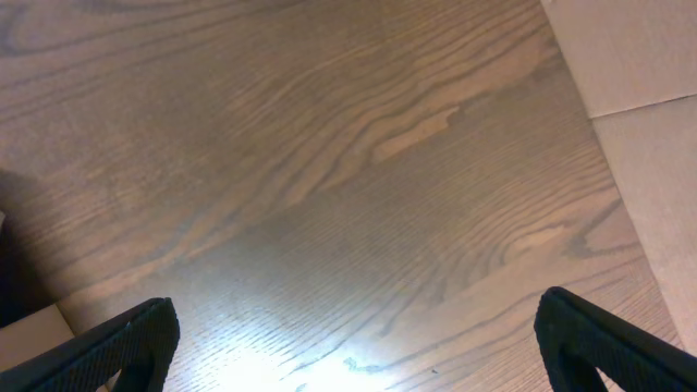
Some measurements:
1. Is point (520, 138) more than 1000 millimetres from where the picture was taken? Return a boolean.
false
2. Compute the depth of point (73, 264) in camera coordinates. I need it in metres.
0.35 metres
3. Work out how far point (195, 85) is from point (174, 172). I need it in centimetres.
9 centimetres
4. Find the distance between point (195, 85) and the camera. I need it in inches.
14 inches
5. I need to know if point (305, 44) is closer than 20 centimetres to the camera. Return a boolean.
false
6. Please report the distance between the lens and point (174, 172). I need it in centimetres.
36 centimetres
